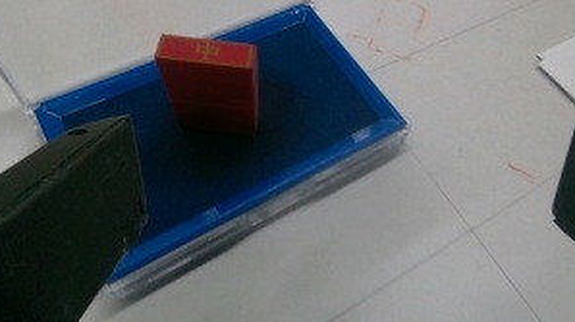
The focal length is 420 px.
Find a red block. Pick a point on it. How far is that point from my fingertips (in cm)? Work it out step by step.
Where the fingertips would meet: pixel (338, 151), depth: about 10.8 cm
Red block: pixel (207, 68), depth: about 14.2 cm
Ahead = object depth - fingertip depth = 14.2 - 10.8 = 3.4 cm
Right of the fingertips: about -4.3 cm
Down from the fingertips: about -3.0 cm
Distance = sqrt(ahead^2 + right^2 + down^2) = sqrt(3.4^2 + (-4.3)^2 + (-3.0)^2) = 6.2 cm
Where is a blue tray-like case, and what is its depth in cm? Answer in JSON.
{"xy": [224, 182], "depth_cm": 16.4}
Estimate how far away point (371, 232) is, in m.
0.18
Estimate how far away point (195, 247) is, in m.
0.16
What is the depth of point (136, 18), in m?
0.22
